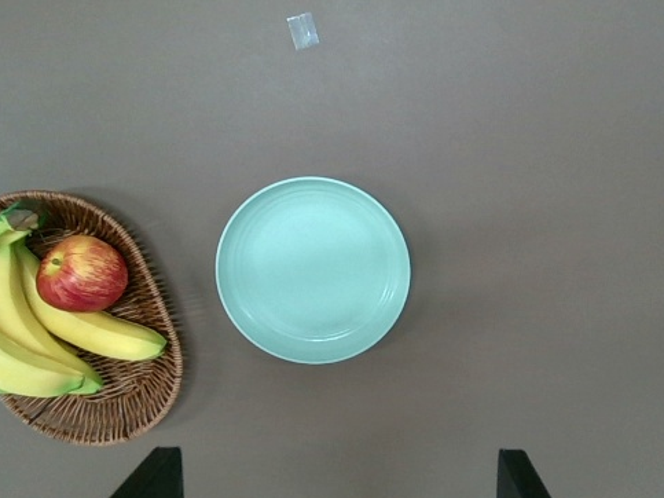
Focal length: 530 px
1. Find the depth of the spot at pixel 360,323. Report lengths in m. A rough figure will do. Tell me briefly.
Estimated at 0.57 meters.
2. From the camera, how far is the spot at pixel 613,240? Report lengths in m. A rough figure will do. Answer in a sentence.
The camera is 0.54 meters from the spot at pixel 613,240.
3. Measure the straight-line distance from the spot at pixel 613,240 to the spot at pixel 360,323. Report lengths in m. A rough figure will do. Tell me briefly.
roughly 0.28 meters
4. How far is the spot at pixel 413,145 away from the spot at pixel 73,262? Report lengths in m. A rough figure will do. Tell me briefly.
~0.34 meters
5. what depth is the spot at pixel 485,491 at
Report lengths in m. A rough figure will do. Tell me briefly.
Close to 0.61 meters.
6. Checking: how far is the spot at pixel 440,161 from my camera right now? Report lengths in m. A rough figure will do. Answer in a sentence.
I'd estimate 0.54 meters.
7. I'd like the distance from the camera to the spot at pixel 73,262. Report lengths in m. A rough figure will do. Answer in a sentence.
The camera is 0.51 meters from the spot at pixel 73,262.
8. please estimate depth for the spot at pixel 587,231
Report lengths in m. A rough figure will do. Answer in a sentence.
I'd say 0.54 meters.
